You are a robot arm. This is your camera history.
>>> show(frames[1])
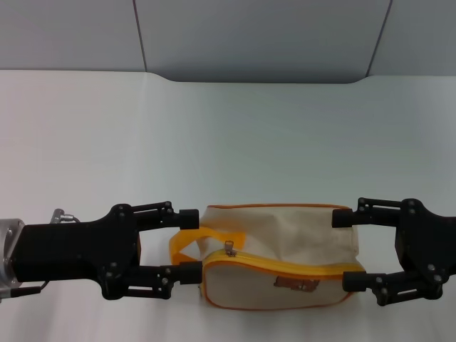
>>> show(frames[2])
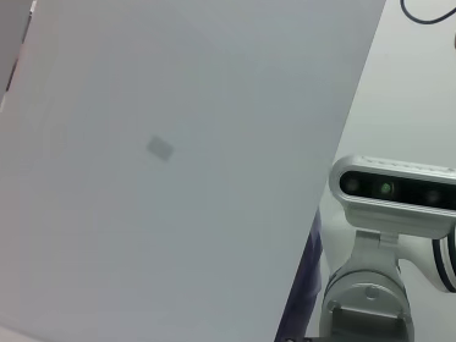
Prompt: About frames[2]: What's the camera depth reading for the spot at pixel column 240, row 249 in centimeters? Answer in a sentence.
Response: The camera is separated from the spot at pixel column 240, row 249 by 88.8 centimeters.

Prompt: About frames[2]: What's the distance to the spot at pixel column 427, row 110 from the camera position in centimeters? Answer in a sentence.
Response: From where the picture was taken, the spot at pixel column 427, row 110 is about 185.4 centimeters away.

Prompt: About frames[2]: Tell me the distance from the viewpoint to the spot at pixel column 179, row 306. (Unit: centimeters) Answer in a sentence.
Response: The depth of the spot at pixel column 179, row 306 is 89.4 centimeters.

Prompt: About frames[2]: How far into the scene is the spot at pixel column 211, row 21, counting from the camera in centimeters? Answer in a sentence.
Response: The distance between the lens and the spot at pixel column 211, row 21 is 89.8 centimeters.

